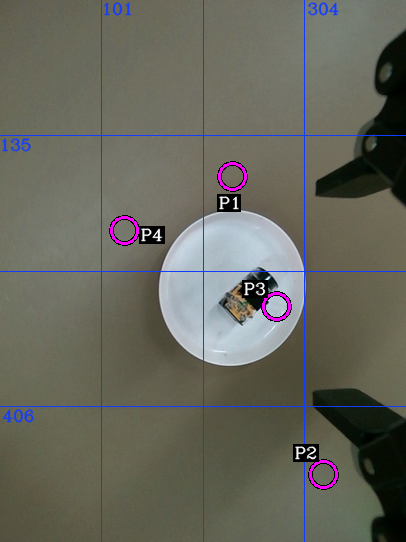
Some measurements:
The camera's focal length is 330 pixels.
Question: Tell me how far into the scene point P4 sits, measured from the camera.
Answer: approx. 37.0 centimetres

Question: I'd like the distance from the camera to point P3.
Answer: approx. 41.5 centimetres

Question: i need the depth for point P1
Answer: approx. 39.9 centimetres

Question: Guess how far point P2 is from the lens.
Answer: approx. 44.6 centimetres

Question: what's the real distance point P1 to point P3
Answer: approx. 17.0 centimetres

